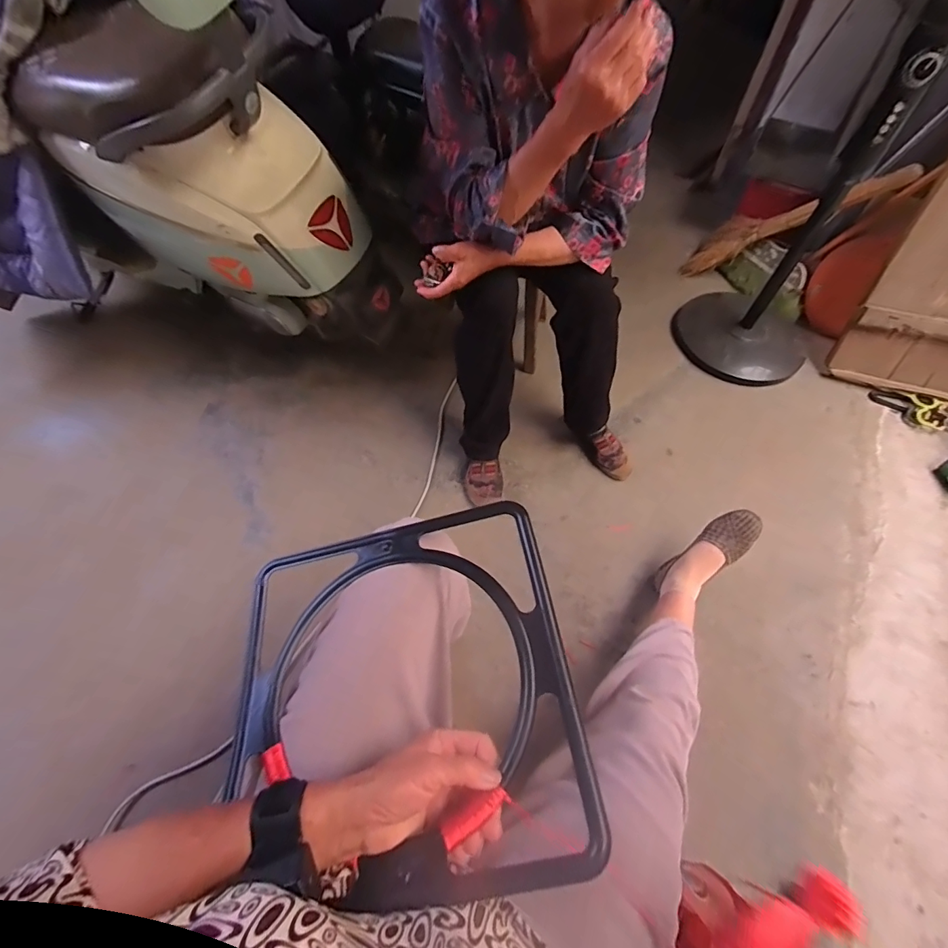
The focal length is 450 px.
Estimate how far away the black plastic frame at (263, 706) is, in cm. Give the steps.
Edge pixels: (355, 537), (445, 905)
Physical size ≈ 36.7 cm
Apparent size = √((445 - 355)² + (905 - 537)²) = 379 px
Distance from the camera = focal length · physical size / apparent size = 450 · 36.7 / 379 = 43.6 cm
